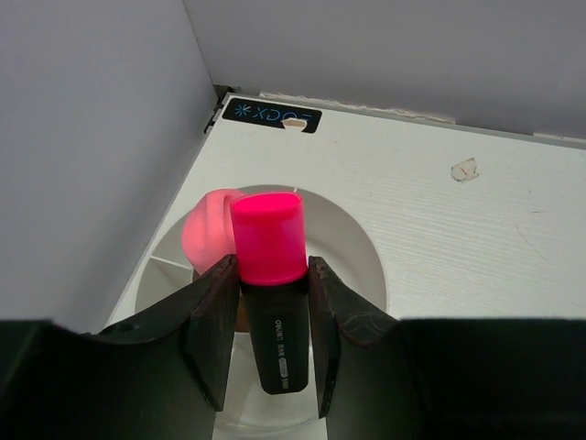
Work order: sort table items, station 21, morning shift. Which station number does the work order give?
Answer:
Station 21
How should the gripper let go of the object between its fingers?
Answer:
Lower it first, then open gently.
What's the distance between the round white bowl seen at (359, 252) and the pink cap seen at (268, 243)?
Answer:
approximately 118 mm
How far is the round white bowl seen at (359, 252) from where the picture was taken?
Answer:
approximately 233 mm
Please determine how far apart the point at (107, 295) and the spot seen at (209, 229) are.
Answer:
approximately 256 mm
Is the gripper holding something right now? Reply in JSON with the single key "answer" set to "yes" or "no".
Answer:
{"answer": "yes"}
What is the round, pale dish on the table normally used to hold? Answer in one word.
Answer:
Food
